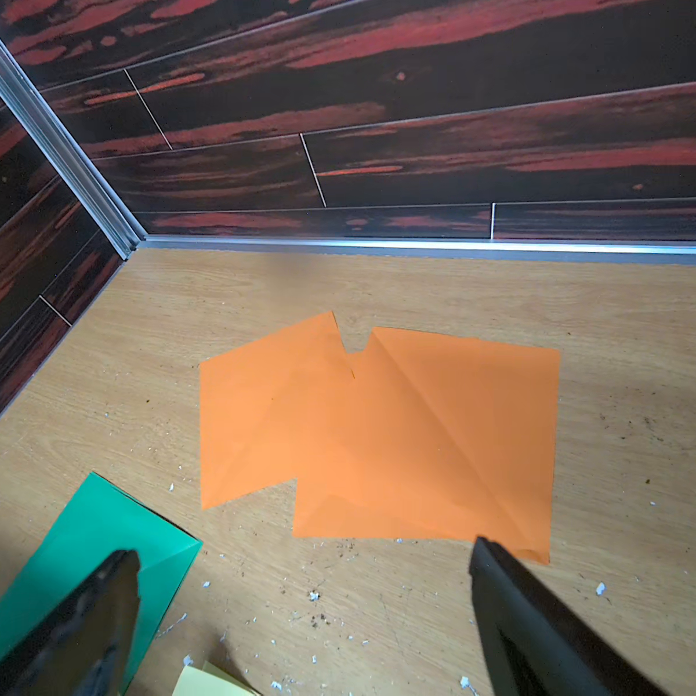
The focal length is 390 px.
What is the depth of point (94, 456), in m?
0.493
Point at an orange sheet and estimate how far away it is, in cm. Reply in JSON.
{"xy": [410, 431], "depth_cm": 37.9}
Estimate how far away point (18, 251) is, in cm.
66.9
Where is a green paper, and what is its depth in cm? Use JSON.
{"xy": [105, 523], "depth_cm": 42.9}
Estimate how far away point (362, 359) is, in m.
0.446
